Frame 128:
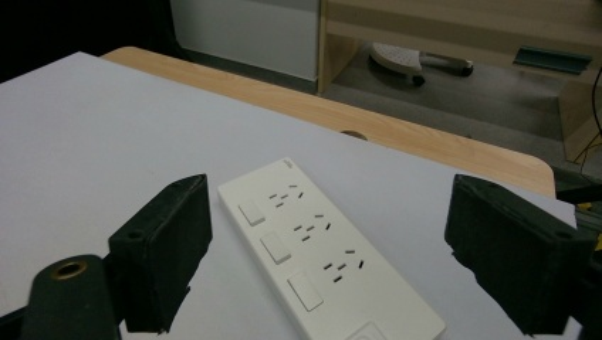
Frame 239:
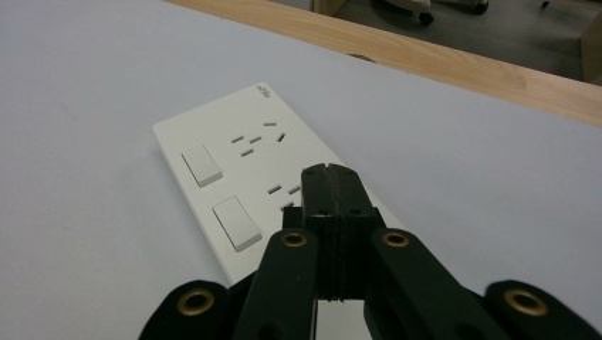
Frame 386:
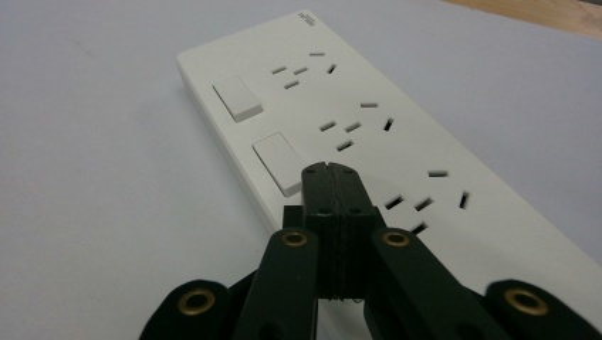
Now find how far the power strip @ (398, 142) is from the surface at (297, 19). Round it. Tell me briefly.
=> Around 10 centimeters, point to point.
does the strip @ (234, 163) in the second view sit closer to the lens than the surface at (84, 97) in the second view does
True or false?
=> true
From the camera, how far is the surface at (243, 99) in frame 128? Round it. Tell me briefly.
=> Somewhere near 51 centimeters.
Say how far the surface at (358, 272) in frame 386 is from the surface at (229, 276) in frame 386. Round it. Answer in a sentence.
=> It's about 7 centimeters.
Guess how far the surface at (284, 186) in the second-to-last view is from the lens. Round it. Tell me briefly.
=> 17 centimeters.
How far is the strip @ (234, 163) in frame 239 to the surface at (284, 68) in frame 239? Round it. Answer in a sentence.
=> That's roughly 13 centimeters.
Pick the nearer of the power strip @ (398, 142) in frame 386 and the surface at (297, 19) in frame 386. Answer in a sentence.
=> The power strip @ (398, 142) in frame 386 sits closer.
